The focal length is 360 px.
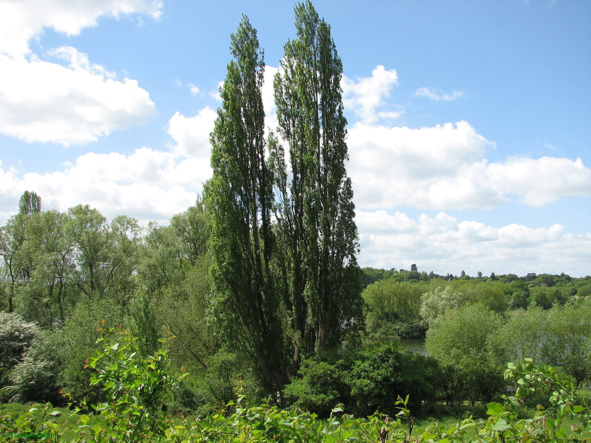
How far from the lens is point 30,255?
87.5 feet

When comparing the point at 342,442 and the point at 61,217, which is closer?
the point at 342,442

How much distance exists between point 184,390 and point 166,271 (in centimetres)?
1115

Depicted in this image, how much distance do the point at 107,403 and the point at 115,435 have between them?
0.42 meters

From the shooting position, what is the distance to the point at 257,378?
1470 cm

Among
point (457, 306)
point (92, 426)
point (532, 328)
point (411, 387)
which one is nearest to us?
point (92, 426)

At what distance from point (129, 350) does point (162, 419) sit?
60 centimetres

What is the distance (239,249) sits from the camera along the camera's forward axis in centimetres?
1491

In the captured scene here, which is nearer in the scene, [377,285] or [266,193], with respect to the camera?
[266,193]

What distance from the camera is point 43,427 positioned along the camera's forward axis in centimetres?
274

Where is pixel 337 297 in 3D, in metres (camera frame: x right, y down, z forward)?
(1.74, 3.14, 14.86)

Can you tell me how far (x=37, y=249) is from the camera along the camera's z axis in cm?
2650

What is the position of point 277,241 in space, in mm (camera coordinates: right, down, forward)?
(-812, 927, 16500)

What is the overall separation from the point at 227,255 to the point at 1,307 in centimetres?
2183

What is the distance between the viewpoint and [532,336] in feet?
71.7

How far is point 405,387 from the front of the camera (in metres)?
13.5

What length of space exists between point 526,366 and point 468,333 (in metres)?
24.7

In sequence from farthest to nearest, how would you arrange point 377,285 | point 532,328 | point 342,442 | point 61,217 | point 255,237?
point 377,285 → point 61,217 → point 532,328 → point 255,237 → point 342,442

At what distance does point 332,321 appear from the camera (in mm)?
15258

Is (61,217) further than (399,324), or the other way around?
(399,324)

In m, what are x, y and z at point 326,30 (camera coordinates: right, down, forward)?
(1.43, -8.95, 16.92)

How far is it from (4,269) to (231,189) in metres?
23.9

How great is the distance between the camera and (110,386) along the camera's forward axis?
2312mm
